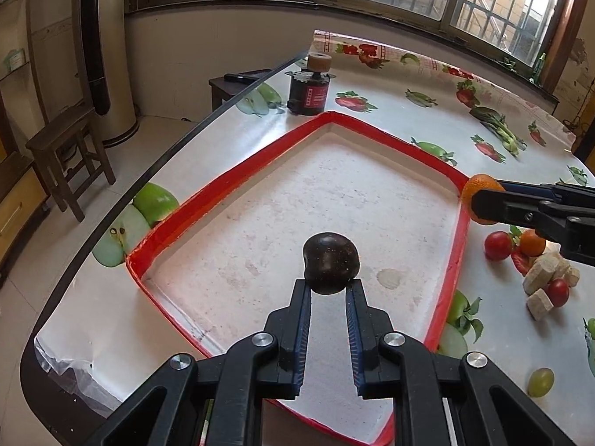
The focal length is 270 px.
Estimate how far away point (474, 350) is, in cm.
18.0
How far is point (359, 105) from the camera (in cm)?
44.5
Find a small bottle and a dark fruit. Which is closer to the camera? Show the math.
Small bottle: pixel (309, 82), depth ≈ 34.8 cm
Dark fruit: pixel (331, 259), depth ≈ 11.4 cm
Compare the depths: 11.4 < 34.8
Closer to the camera: dark fruit
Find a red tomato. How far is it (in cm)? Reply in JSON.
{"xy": [498, 243], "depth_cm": 24.0}
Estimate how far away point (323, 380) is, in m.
0.15
